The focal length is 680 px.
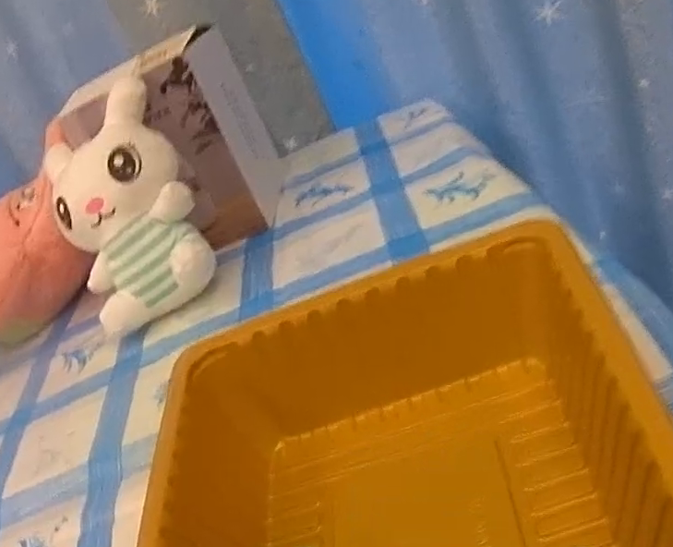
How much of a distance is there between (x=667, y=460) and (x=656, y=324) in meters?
0.157

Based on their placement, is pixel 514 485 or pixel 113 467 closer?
pixel 514 485

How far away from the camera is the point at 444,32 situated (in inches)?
29.07

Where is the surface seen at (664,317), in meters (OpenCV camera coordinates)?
(0.174, 0.019, 0.342)

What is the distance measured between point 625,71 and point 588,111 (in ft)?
0.218

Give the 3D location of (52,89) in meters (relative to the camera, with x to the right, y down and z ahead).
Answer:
(-0.383, -0.257, 0.856)

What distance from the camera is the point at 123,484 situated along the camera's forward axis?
0.418 metres

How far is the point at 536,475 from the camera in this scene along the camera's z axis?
0.976 ft

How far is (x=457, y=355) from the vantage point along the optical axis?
14.32 inches

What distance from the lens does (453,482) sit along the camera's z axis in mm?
315

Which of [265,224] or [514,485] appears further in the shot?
[265,224]

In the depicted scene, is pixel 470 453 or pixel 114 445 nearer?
pixel 470 453

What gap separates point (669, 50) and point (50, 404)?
2.261 feet

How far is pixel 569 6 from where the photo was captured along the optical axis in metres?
0.682

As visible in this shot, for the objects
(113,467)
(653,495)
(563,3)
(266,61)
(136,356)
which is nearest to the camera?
(653,495)

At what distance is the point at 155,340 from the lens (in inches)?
21.59

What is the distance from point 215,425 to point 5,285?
14.97 inches

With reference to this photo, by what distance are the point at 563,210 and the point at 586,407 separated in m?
0.583

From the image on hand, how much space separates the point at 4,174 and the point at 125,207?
1.689 feet

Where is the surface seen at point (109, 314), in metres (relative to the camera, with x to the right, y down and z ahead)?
(-0.189, 0.028, 0.554)

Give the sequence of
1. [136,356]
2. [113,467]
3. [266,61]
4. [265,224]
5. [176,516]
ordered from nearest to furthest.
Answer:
[176,516] → [113,467] → [136,356] → [265,224] → [266,61]

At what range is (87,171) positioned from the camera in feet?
1.765

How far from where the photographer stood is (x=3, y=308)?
62.0 centimetres
